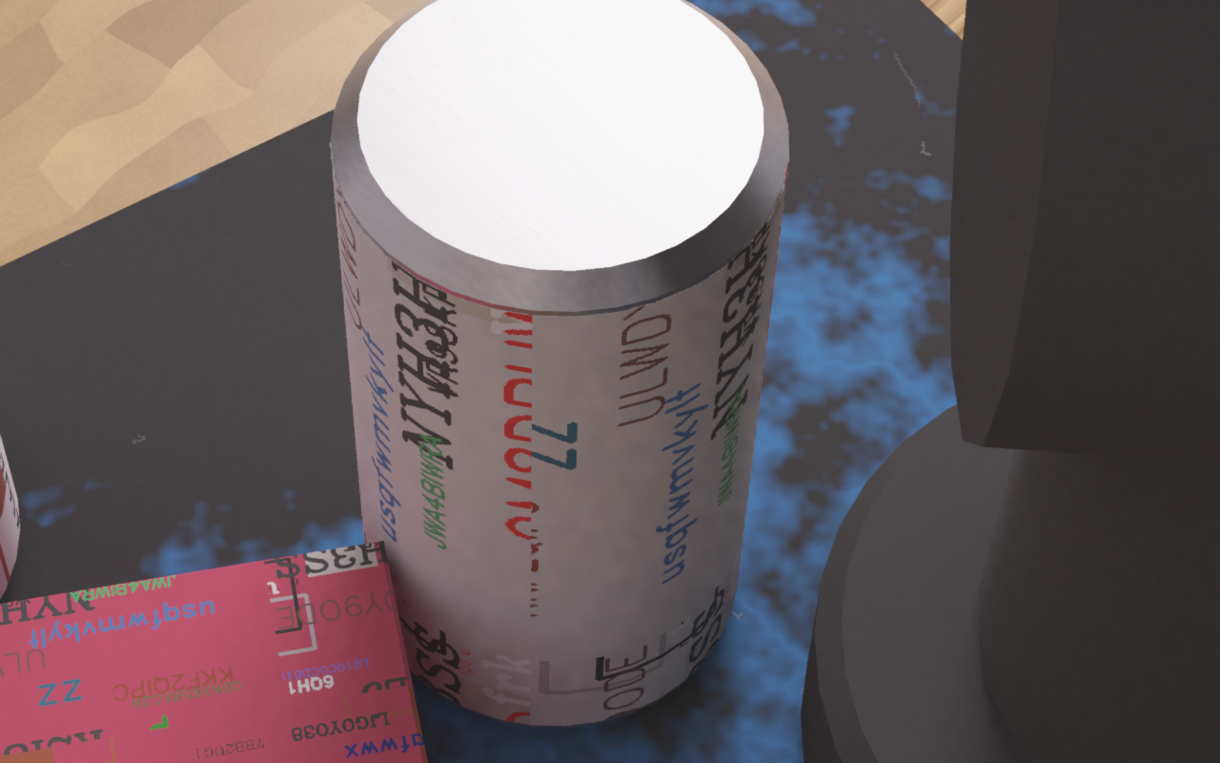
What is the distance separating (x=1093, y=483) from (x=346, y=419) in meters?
0.177

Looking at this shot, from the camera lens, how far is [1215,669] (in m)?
0.366

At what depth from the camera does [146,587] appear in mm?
420

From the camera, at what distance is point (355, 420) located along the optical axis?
0.419m

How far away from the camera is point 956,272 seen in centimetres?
35.5

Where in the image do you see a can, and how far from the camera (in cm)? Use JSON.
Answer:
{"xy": [558, 339], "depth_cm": 36.2}

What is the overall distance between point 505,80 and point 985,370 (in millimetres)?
95

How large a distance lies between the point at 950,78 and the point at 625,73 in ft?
0.605

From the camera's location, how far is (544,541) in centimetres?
40.2

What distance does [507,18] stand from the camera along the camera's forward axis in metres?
0.385

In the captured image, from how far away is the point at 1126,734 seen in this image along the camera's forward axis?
0.388 metres

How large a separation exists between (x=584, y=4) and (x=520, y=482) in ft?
0.234

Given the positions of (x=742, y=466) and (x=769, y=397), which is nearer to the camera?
(x=742, y=466)

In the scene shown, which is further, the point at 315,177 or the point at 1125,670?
the point at 315,177

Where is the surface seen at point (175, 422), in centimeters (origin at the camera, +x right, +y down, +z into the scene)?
(-8.1, 0.8, 49.0)

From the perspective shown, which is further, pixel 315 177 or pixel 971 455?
pixel 315 177

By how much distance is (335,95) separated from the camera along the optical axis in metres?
0.542

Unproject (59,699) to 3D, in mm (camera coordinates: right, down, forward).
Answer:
(-86, 49, 407)
